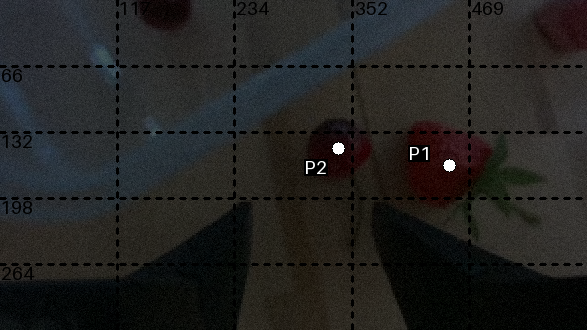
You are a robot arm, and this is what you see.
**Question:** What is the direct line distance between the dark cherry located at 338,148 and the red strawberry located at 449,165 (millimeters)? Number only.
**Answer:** 44

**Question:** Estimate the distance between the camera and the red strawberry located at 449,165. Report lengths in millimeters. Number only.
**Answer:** 117

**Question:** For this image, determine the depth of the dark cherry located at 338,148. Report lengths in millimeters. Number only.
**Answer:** 119

